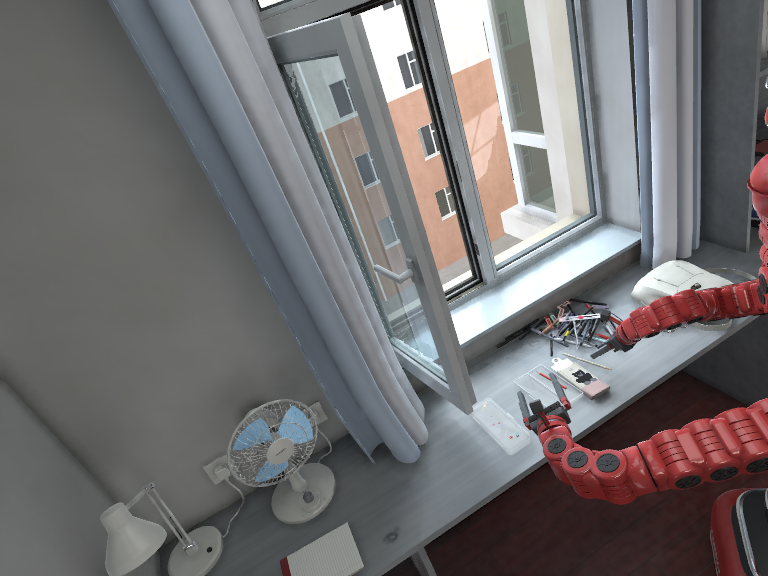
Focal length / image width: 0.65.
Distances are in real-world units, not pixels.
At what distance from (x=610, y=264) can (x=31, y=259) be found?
74.62 inches

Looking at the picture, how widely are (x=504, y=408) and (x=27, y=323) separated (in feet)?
4.39

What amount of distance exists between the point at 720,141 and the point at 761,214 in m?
0.80

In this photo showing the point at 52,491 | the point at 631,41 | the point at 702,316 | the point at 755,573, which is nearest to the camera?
the point at 52,491

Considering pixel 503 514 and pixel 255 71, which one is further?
pixel 503 514

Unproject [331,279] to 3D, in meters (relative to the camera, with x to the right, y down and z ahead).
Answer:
(-0.134, -0.022, 1.300)

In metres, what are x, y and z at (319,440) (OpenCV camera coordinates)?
(-0.217, 0.512, 1.711)

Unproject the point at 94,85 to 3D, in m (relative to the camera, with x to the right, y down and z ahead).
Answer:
(-0.628, -0.439, 1.105)

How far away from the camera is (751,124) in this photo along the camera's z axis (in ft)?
5.43

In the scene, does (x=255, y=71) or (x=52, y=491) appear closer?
(x=255, y=71)

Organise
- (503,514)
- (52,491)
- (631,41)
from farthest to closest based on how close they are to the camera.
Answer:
(503,514), (631,41), (52,491)

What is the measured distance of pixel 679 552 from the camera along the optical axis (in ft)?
5.97

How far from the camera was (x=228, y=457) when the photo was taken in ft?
4.46

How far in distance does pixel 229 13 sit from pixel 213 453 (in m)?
1.20

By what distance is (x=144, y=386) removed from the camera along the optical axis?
1.39m

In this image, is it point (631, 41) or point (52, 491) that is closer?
point (52, 491)

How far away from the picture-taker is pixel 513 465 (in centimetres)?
144.7

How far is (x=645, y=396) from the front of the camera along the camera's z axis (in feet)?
7.92

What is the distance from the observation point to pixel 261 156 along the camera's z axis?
1.11 metres

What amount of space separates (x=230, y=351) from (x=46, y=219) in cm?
55.9

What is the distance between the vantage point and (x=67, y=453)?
1.35m

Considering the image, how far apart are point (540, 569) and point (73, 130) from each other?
2.05 m

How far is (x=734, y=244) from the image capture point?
1.92 m
